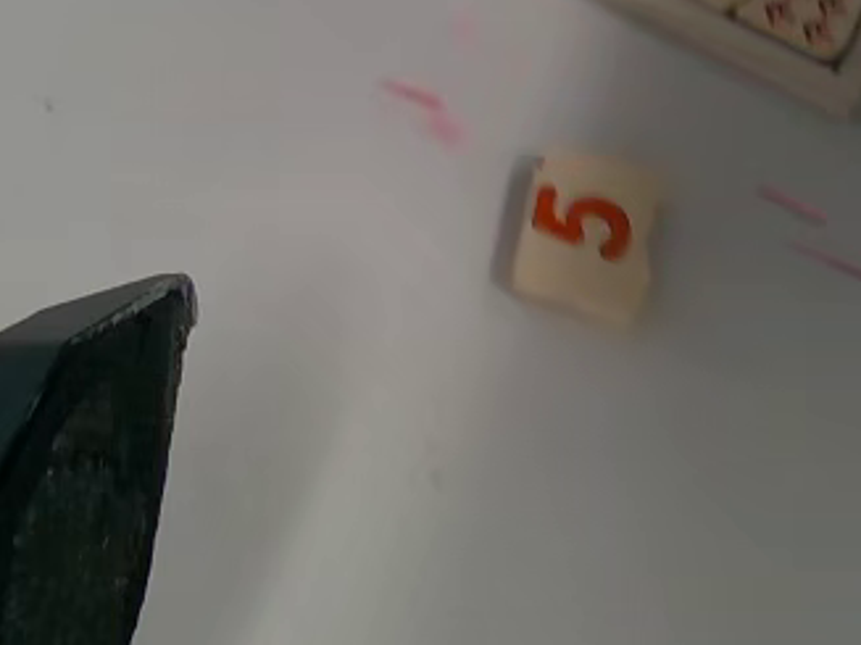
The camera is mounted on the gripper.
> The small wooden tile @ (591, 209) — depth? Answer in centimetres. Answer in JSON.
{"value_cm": 21.9}
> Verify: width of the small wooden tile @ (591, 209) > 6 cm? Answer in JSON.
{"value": false}
